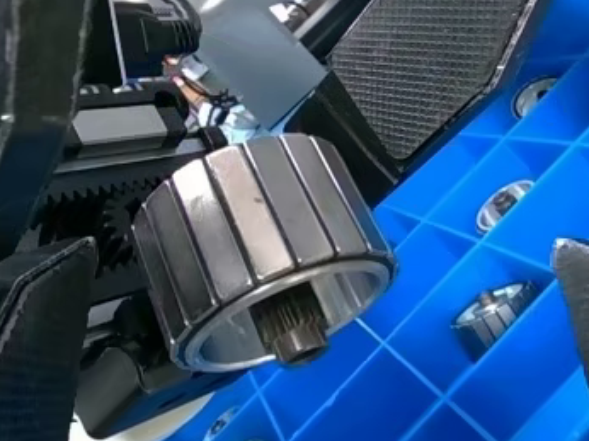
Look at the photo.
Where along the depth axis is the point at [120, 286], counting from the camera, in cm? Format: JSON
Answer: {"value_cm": 11.4}
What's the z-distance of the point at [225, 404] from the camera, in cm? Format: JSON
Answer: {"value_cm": 34.6}
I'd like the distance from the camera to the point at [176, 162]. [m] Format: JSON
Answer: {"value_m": 0.127}
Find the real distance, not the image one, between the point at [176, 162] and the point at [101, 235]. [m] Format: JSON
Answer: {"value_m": 0.021}
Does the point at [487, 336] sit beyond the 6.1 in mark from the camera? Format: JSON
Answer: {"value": true}
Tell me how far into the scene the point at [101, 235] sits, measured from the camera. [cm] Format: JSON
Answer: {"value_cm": 11.5}
